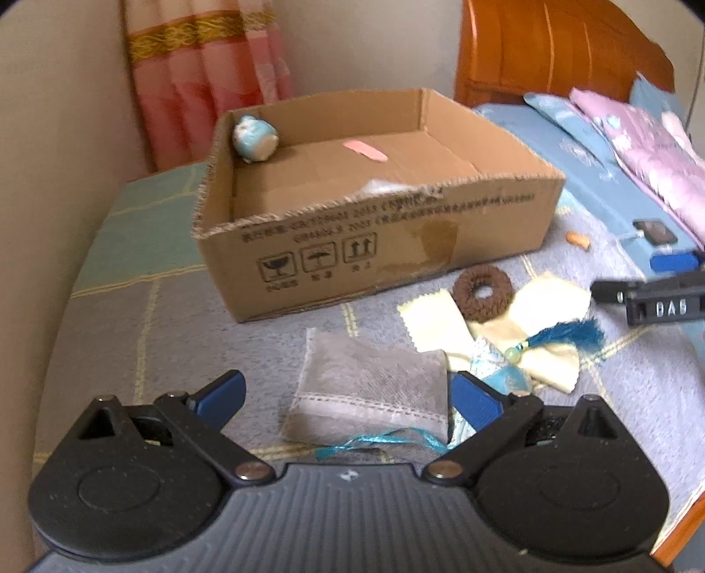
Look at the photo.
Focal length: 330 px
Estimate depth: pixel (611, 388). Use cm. I'd estimate 16.8cm.
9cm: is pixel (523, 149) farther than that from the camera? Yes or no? Yes.
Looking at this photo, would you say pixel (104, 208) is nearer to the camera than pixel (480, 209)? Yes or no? No.
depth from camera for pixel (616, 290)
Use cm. Approximately 17.3cm.
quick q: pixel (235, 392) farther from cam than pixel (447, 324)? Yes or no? No.
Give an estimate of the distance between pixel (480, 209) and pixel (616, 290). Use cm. The distance is about 11.7cm.
